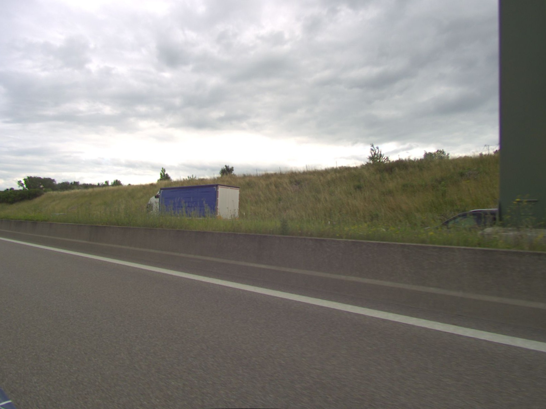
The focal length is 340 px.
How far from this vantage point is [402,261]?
5382mm

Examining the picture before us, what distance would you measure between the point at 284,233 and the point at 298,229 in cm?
116

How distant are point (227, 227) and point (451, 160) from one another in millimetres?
37401

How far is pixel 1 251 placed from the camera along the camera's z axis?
39.1 feet

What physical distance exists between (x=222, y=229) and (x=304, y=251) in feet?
9.70

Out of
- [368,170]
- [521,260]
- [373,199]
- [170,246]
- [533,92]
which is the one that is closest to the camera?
[521,260]

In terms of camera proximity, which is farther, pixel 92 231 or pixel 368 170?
pixel 368 170

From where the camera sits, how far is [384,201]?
36.6 m

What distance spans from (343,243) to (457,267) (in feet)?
5.65

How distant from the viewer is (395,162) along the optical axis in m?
44.2

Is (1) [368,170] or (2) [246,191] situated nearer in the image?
(2) [246,191]

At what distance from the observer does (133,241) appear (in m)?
10.0

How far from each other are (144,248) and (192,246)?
2.09 m

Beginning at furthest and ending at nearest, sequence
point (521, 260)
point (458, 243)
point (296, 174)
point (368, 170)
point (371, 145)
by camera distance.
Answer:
1. point (371, 145)
2. point (296, 174)
3. point (368, 170)
4. point (458, 243)
5. point (521, 260)

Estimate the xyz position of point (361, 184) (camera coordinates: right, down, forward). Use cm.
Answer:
(1047, -235, 4129)

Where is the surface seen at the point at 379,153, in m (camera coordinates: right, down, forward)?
(16.34, -7.60, 53.71)

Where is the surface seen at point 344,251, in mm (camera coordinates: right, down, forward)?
(1219, 778, 5935)

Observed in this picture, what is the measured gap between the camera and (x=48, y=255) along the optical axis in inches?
422

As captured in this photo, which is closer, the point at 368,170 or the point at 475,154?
the point at 475,154

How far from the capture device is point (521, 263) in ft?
14.9

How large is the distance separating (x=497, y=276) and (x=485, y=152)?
1573 inches

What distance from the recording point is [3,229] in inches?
742

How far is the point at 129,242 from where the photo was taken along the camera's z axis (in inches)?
401
